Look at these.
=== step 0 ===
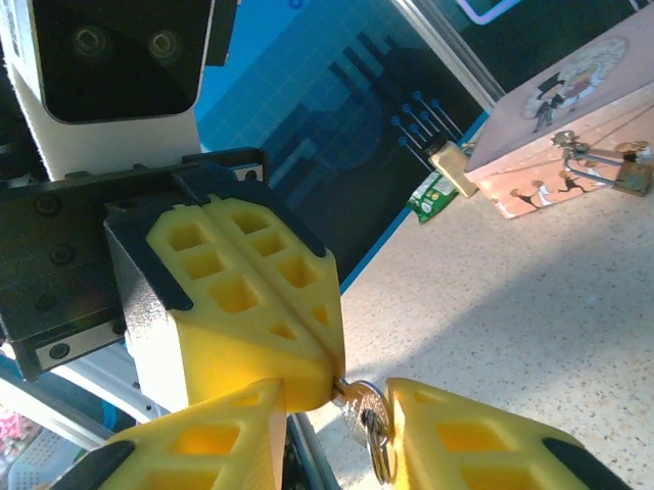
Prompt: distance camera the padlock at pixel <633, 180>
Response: Around 14.4 inches.

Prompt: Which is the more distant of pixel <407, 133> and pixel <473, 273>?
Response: Pixel <407, 133>.

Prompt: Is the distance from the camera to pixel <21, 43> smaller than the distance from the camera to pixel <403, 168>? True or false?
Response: True.

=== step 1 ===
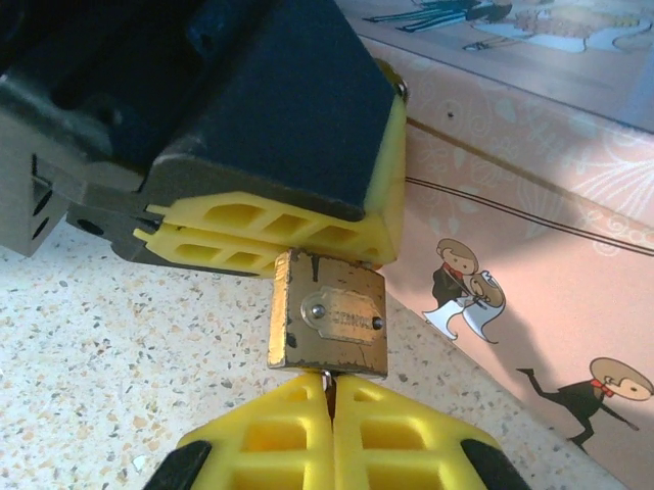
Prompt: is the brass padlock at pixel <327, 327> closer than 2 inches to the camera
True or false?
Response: False.

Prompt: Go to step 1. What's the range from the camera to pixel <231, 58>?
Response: Around 2.5 inches.

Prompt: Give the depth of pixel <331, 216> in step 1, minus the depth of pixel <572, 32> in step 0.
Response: -22.3 inches.

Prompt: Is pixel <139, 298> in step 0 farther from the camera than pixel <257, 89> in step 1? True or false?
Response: True.

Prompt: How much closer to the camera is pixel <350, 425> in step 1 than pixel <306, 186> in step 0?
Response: 28.9 inches.

